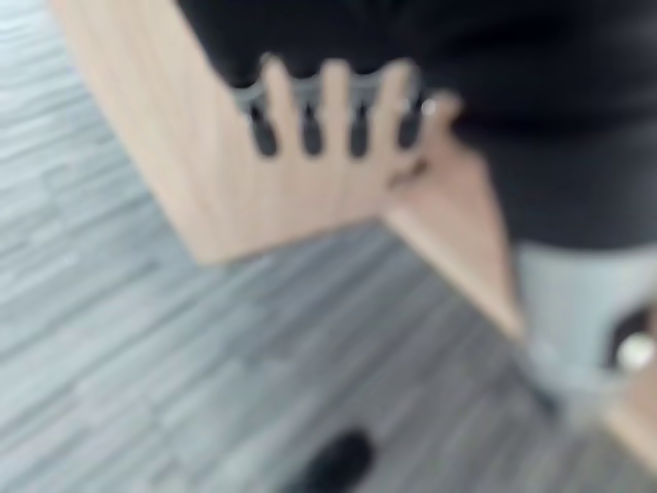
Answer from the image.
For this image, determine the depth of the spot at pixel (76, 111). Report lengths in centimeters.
It's 80.2 centimeters away.
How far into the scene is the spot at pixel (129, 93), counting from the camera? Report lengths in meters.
Around 0.303 meters.
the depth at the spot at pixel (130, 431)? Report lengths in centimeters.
About 44.3 centimeters.
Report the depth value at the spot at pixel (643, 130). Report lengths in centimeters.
About 6.4 centimeters.
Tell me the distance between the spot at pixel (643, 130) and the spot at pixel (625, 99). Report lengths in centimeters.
The distance is about 0.9 centimeters.
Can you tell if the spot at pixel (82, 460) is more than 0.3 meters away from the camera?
Yep.
